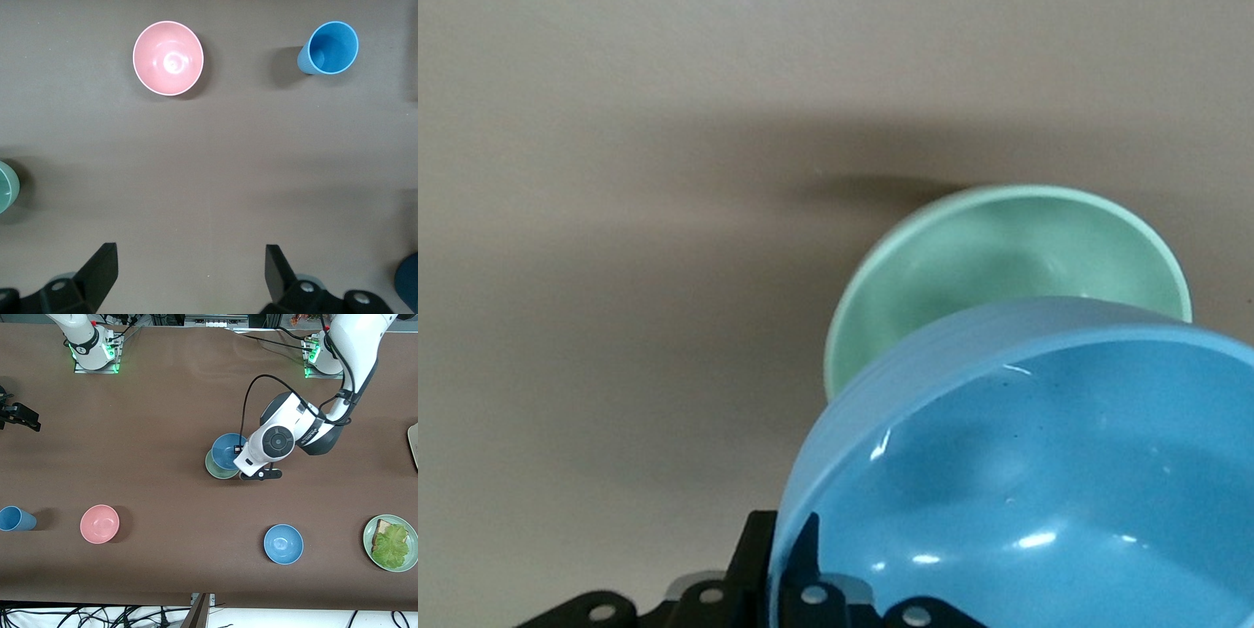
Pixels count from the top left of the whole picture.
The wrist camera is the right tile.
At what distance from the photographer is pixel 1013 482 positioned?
179 mm

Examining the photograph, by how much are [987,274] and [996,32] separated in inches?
3.77

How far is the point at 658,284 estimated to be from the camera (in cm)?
26.8

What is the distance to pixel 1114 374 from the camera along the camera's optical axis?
16.1 centimetres

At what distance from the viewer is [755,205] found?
0.256m

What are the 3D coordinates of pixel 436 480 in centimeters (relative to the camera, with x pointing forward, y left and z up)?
(30.6, 20.4, -8.5)

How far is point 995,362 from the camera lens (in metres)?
0.117

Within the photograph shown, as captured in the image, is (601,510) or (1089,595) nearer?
(1089,595)

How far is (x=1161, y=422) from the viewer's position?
0.525 feet

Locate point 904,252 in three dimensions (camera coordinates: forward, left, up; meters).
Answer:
(0.260, -0.029, 0.026)

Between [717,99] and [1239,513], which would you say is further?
[717,99]

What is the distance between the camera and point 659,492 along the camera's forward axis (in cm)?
31.6

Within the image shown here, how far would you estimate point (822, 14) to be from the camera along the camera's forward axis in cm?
22.7

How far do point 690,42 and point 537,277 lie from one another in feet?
0.391

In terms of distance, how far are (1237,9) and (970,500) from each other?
0.690ft

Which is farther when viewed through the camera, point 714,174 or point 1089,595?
point 714,174

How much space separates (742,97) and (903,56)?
0.063 m
